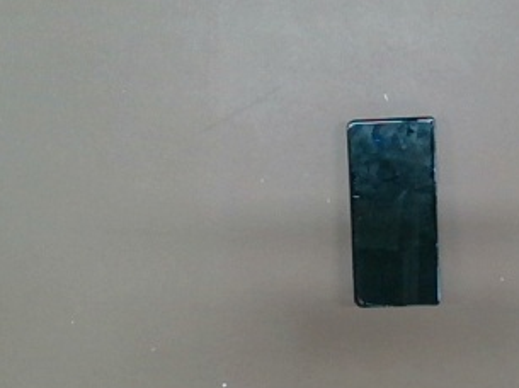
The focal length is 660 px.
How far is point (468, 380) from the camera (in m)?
0.57
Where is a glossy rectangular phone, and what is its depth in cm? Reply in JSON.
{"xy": [392, 150], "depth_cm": 53.8}
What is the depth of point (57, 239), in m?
0.56
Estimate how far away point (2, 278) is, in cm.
56.3
